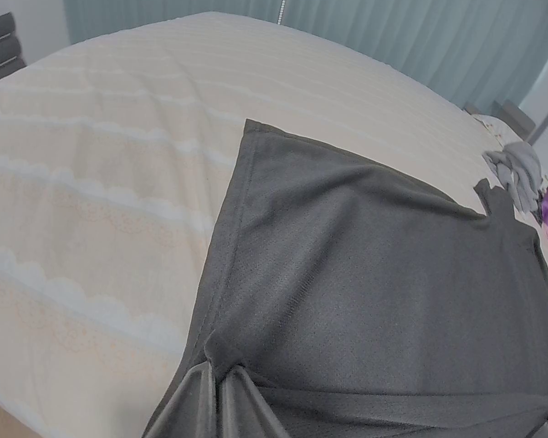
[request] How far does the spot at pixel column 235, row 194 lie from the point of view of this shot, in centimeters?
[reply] Somewhere near 17.4 centimeters.
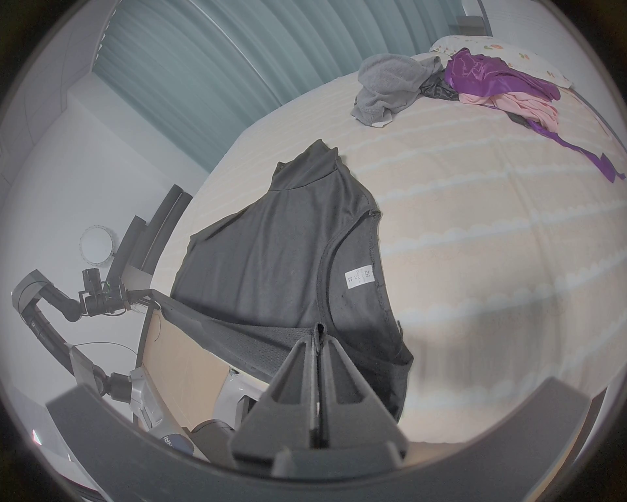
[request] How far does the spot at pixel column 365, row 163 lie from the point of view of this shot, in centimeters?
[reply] Somewhere near 26.2 centimeters.
